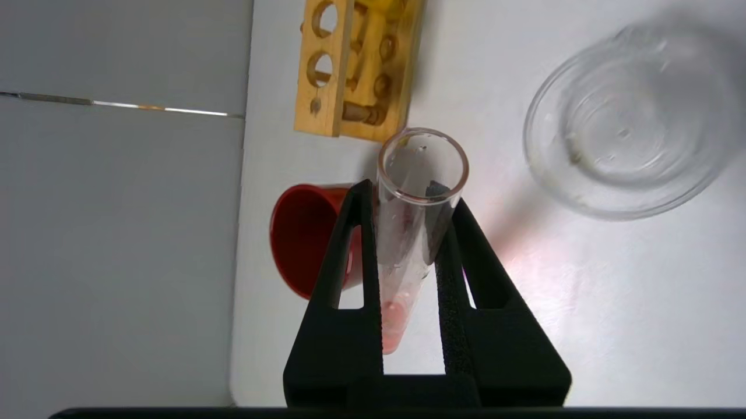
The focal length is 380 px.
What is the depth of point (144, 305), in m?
0.41
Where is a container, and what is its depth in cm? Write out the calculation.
Location: (627, 124)
Endpoints: (596, 42), (683, 202)
Size in pixels = √((683 - 596)² + (202 - 42)²) = 182 px
Actual size ≈ 10.4 cm
Distance = focal length · actual size / size in pixels = 380 · 10.4 / 182 = 21.7 cm
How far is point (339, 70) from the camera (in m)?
0.23
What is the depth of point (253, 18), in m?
0.41
